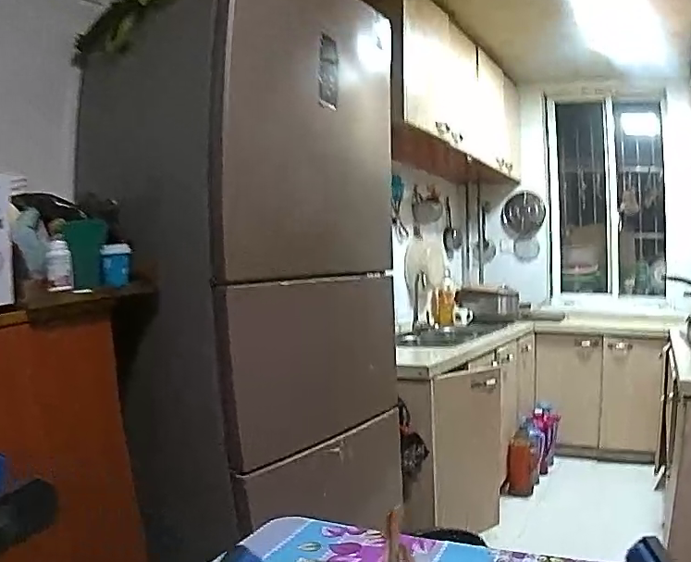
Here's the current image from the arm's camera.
The point at (162, 546) and the point at (468, 46): how much farther off is the second one, in m?
1.49 m

Let me know whether the point at (385, 5) is farther from the camera than 4.9 m. Write 1 for yes and 0 for no.
0

So is the point at (432, 432) further from the camera than 0.8 m, would you say? Write 1 for yes and 0 for no.
1

Which is the far one, the point at (614, 307) or the point at (339, 196)?
The point at (614, 307)

Tell me the distance between the point at (614, 307) and the point at (550, 478). Measure in m.
1.22 m

Work out how far the point at (550, 478) is from the camera's viewpoint. Measure in m.
2.70 m

What's the straight distance from the point at (432, 432) over to the point at (339, 196), in m?
0.96 m

Please give distance of the point at (162, 546) from the point at (385, 5). Measure in m.
1.93 m

